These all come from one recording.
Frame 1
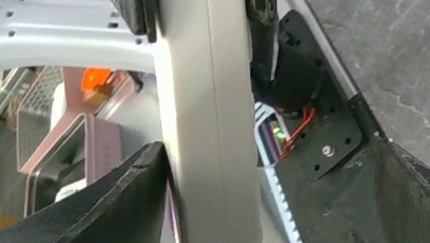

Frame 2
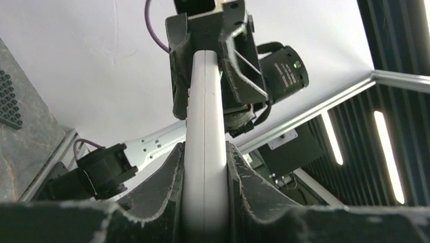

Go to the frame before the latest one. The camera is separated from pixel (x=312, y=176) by 19.0 inches.
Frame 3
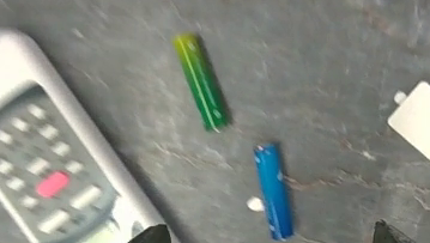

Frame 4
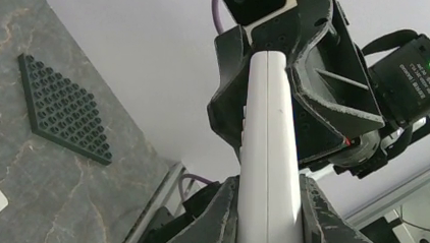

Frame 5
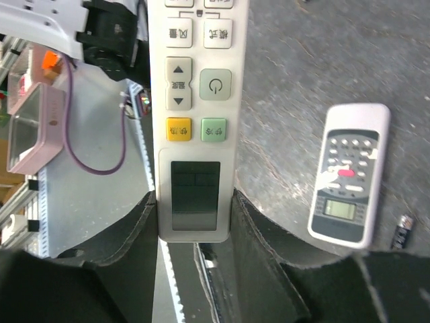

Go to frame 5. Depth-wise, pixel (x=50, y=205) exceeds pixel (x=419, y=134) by 15.3 inches.
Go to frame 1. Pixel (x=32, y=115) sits 41.1 inches from the camera.
